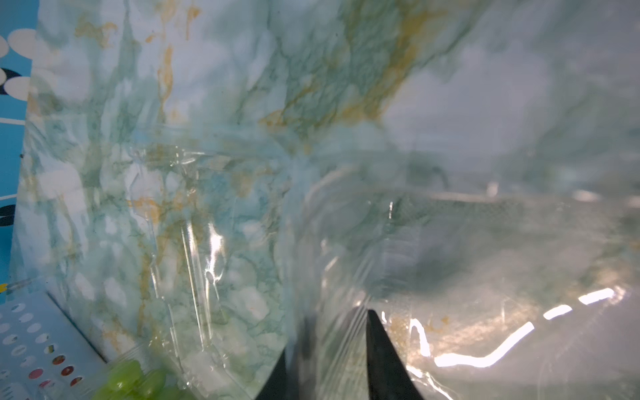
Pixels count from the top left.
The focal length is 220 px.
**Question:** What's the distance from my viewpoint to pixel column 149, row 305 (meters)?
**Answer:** Approximately 0.174m

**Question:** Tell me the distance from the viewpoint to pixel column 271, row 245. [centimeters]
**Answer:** Approximately 11.6cm

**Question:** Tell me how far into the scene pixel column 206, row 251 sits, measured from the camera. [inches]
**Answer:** Approximately 5.3in

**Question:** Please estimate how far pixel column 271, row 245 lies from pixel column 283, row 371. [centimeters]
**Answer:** Approximately 5.2cm

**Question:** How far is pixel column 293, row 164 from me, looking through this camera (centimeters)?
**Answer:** Approximately 10.1cm

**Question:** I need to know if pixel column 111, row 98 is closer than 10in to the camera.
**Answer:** Yes

